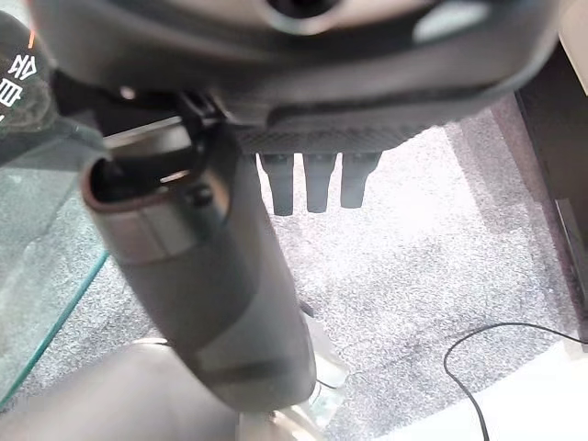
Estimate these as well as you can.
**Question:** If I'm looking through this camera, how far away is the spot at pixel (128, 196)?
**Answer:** Roughly 0.052 m

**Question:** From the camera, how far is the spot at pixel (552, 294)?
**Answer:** Roughly 0.591 m

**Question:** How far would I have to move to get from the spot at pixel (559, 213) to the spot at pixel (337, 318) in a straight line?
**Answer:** Roughly 0.510 m

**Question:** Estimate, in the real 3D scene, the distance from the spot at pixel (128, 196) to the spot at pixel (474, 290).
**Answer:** Roughly 0.688 m

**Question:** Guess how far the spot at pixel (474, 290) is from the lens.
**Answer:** Roughly 0.584 m

